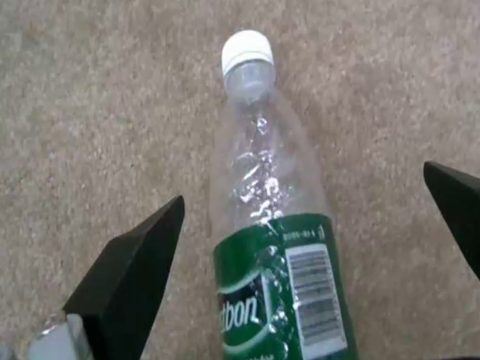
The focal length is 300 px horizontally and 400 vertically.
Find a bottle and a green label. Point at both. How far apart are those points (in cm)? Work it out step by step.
Bottle: at (283, 313), depth: about 10.7 cm
Green label: at (281, 293), depth: about 11.0 cm
Offset in the image plane: about 0.4 cm
Depth offset = 11.0 - 10.7 = 0.3 cm
Distance = sqrt(offset in the image plane^2 + depth offset^2) = sqrt(0.4^2 + 0.3^2) = 0.5 cm
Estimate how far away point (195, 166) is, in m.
0.18
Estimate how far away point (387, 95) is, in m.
0.20
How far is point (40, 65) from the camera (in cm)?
19.5
